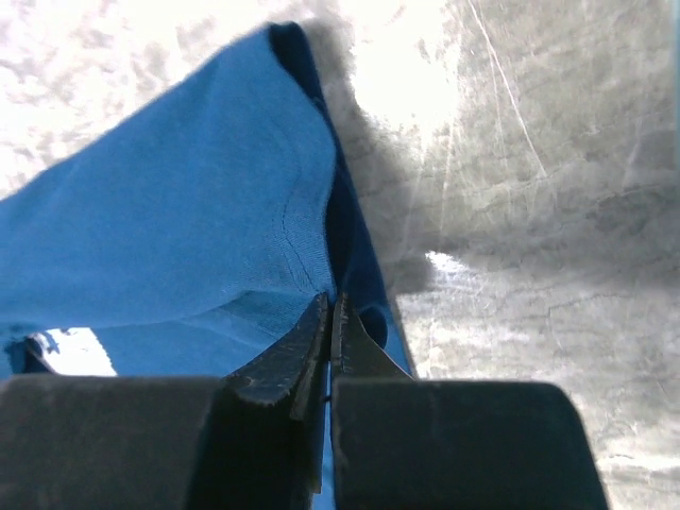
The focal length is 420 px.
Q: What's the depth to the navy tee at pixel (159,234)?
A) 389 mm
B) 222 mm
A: B)
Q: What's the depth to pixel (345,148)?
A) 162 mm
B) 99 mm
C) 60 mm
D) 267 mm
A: A)
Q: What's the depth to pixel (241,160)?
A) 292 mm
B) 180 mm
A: B)
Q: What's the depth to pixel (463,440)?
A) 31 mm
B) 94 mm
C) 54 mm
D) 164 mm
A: A)
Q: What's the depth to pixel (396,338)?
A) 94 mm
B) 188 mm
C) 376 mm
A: B)
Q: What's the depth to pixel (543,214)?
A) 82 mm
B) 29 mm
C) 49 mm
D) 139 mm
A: D)
